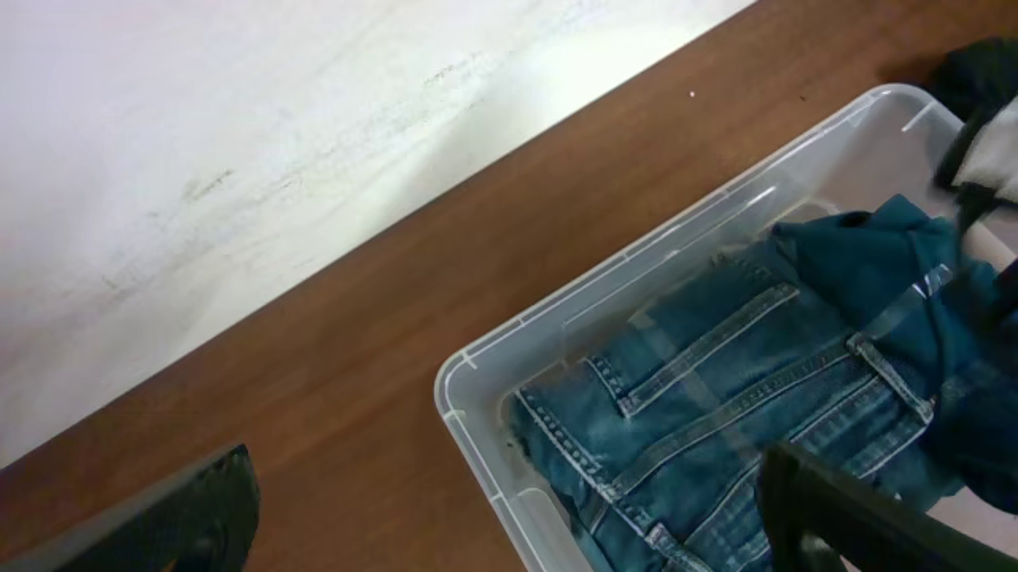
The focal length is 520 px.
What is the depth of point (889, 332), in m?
0.343
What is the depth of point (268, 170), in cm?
38.6
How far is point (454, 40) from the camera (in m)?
0.380
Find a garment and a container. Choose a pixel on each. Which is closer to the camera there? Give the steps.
Garment: pixel (748, 364), depth ≈ 33.9 cm
Container: pixel (864, 158), depth ≈ 40.2 cm
Depths: 33.9 < 40.2
Closer to the camera: garment
